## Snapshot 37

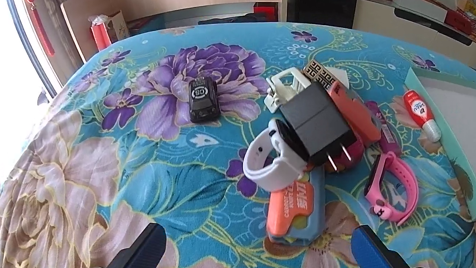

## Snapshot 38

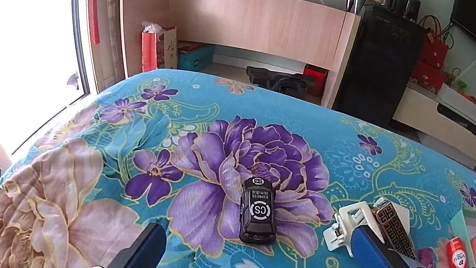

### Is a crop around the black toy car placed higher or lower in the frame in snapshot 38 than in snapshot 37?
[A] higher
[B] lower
[B]

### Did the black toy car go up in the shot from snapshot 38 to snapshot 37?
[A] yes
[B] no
[A]

